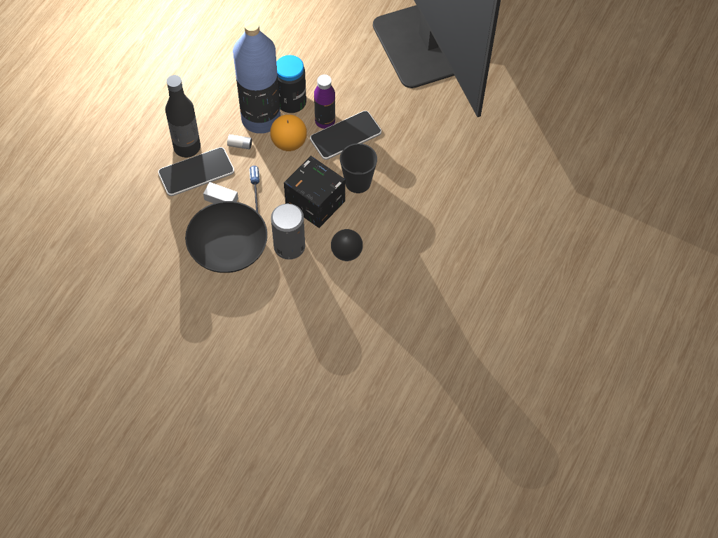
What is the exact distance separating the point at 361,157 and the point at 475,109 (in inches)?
10.33

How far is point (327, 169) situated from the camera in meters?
2.48

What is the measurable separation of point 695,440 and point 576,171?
0.64 metres

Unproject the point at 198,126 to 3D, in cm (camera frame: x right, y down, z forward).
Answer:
(-35.6, -31.7, 263.1)

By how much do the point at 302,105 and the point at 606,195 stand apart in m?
0.69

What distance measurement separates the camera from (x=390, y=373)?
7.703ft

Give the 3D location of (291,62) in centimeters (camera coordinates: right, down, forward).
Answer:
(-14.6, -44.5, 255.5)

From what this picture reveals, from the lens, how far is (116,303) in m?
2.42

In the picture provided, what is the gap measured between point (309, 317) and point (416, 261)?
25.6cm

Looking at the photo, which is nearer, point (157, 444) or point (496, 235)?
point (157, 444)

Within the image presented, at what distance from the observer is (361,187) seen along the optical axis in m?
2.52

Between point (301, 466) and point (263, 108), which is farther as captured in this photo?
point (263, 108)

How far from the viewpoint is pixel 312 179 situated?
8.080ft

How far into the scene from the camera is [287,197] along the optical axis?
2.50 metres

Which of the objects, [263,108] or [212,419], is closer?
[212,419]

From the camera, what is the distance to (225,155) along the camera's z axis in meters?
2.58

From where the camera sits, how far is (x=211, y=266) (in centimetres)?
244.2
